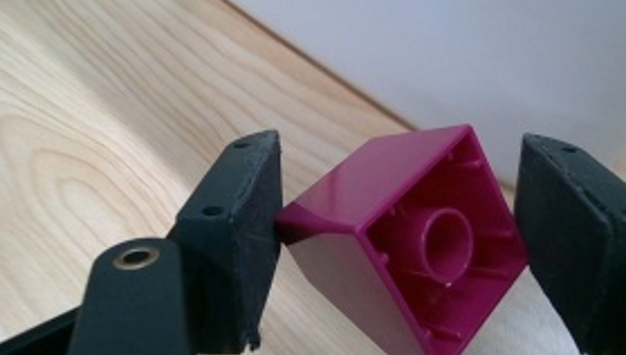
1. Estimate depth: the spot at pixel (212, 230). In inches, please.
Somewhere near 3 in.
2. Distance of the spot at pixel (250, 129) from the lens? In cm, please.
Approximately 22 cm.
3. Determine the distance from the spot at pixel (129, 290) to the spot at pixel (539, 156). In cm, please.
Straight line: 7 cm.
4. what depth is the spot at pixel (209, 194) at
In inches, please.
Close to 3 in.
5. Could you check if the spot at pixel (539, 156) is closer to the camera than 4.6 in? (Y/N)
Y
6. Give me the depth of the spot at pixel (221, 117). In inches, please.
That's 9 in.
